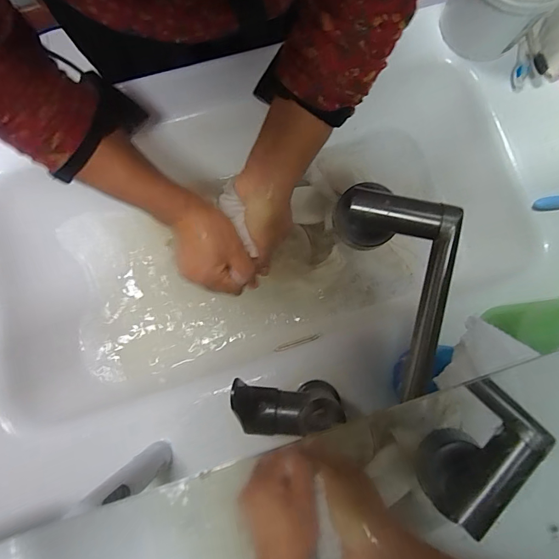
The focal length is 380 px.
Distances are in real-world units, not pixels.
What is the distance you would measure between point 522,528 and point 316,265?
40.0 cm

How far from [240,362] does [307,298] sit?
0.125m

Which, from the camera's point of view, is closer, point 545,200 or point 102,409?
point 545,200

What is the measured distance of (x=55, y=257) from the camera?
1.763 ft

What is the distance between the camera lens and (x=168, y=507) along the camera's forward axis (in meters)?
0.535

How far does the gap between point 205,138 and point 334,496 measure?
0.436m

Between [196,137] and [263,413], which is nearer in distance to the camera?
[263,413]

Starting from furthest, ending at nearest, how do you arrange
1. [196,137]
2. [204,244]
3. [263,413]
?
[196,137], [204,244], [263,413]

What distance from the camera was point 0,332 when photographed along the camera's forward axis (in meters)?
0.473

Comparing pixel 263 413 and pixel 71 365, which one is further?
pixel 71 365

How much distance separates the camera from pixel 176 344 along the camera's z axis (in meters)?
0.547

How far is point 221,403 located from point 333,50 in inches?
17.05

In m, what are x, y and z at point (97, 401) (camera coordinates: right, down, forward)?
(-0.222, 0.146, 0.504)

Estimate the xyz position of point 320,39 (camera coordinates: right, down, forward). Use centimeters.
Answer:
(3.4, -20.0, 29.5)

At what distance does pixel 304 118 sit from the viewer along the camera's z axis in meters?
0.334

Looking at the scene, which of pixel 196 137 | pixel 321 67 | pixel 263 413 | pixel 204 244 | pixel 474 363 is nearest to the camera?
pixel 474 363

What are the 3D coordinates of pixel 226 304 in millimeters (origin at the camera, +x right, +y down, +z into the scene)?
(-74, 31, 555)

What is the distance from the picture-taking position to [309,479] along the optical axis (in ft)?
1.343

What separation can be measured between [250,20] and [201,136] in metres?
0.155

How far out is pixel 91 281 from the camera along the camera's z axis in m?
0.557

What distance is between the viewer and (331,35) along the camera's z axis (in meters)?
0.289

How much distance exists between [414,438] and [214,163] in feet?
1.503

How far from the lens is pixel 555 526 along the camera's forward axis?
17.92 inches
